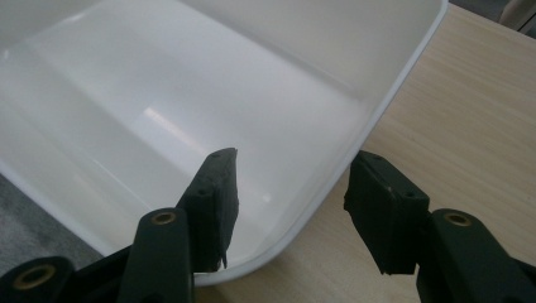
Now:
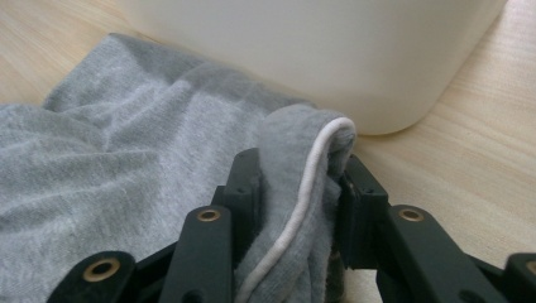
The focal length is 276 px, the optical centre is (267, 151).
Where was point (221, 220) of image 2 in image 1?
on the gripper
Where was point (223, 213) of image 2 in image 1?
on the gripper
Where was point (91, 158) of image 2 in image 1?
out of view
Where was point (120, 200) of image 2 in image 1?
out of view
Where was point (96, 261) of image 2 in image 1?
on the gripper
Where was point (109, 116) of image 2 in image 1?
out of view
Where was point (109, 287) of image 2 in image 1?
on the gripper
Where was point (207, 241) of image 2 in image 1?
on the gripper
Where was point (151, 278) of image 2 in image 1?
on the gripper
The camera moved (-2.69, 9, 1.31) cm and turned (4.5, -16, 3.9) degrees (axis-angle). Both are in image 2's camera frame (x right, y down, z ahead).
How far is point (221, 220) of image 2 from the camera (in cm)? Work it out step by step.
Same point in image 1: it moves with the camera, so can't triangulate
Estimated depth ≈ 6.6 cm
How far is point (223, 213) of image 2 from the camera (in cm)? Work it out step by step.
Same point in image 1: it moves with the camera, so can't triangulate
Estimated depth ≈ 6.8 cm
